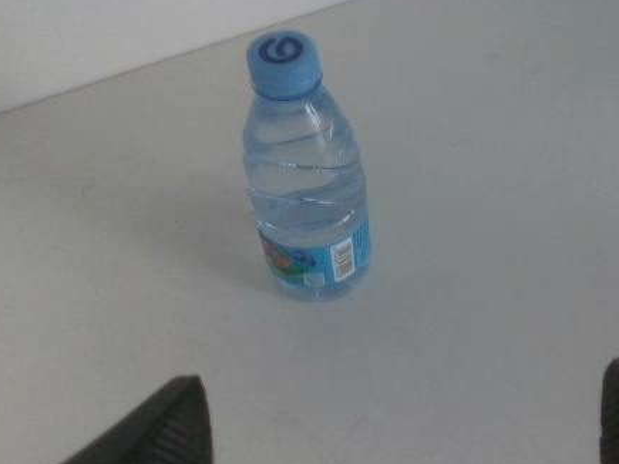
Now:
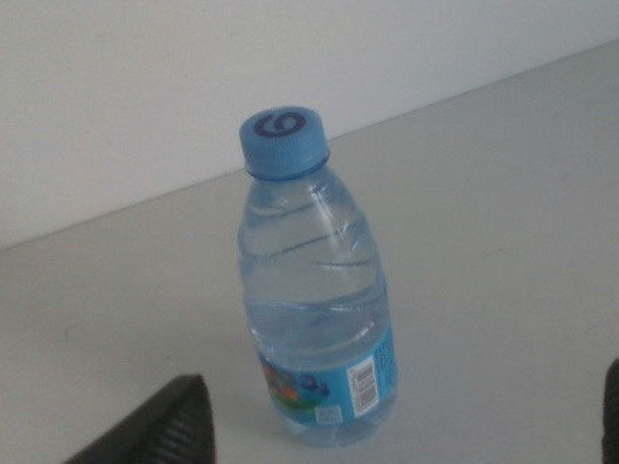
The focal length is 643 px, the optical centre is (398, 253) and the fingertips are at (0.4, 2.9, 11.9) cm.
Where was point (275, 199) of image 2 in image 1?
[276, 116]
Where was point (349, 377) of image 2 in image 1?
[331, 253]
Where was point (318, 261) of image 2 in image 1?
[310, 165]
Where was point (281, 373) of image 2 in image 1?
[276, 247]
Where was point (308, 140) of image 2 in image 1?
[305, 67]
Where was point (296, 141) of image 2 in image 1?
[295, 68]
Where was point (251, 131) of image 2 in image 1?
[256, 55]
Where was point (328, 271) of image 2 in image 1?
[318, 173]
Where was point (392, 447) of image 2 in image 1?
[365, 305]
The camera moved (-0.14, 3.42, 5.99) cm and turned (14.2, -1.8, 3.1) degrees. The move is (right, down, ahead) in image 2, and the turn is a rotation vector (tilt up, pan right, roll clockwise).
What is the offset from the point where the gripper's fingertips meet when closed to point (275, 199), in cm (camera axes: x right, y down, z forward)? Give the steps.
Match in image 1: (276, 116)
Lens distortion: small
With the camera's turn undone = (276, 116) rotated by (-14.2, 1.8, -3.1) degrees = (296, 284)
Parallax in y = 284 - 199 = 85 px
Pixels from centre = 284 - 253 = 31 px
Depth = (focal length * move down - pixels from centre * move ahead) / parallax = (643 * 3.42 - 31 * 5.99) / 85 = (2199.06 - 185.69) / 85 = 2013.37 / 85 = 23.7 cm
Right of the camera = (x - centre x) * depth / focal length = (275 - 398) * 23.7 / 643 = -4.5 cm
Down from the camera = (y - centre y) * depth / focal length = (199 - 253) * 23.7 / 643 = -2.0 cm
Offset = (right, down, depth) - fingertips = (-4.5, -2.0, 23.7) - (0.4, 2.9, 11.9) = (-4.9, -4.9, 11.8) cm
Is that point where the fingertips would close? no
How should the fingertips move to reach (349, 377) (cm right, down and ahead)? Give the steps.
Match in image 1: (331, 253)
Lens distortion: small
With the camera's turn undone = (331, 253) rotated by (-14.2, 1.8, -3.1) degrees = (354, 419)
Parallax in y = 419 - 377 = 42 px
Pixels from centre = 419 - 253 = 166 px
Depth = (focal length * move down - pixels from centre * move ahead) / parallax = (643 * 3.42 - 166 * 5.99) / 42 = (2199.06 - 994.34) / 42 = 1204.72 / 42 = 28.7 cm
Right of the camera = (x - centre x) * depth / focal length = (349 - 398) * 28.7 / 643 = -2.2 cm
Down from the camera = (y - centre y) * depth / focal length = (377 - 253) * 28.7 / 643 = 5.5 cm
Offset = (right, down, depth) - fingertips = (-2.2, 5.5, 28.7) - (0.4, 2.9, 11.9) = (-2.6, 2.6, 16.8) cm
Is that point where the fingertips would close? no
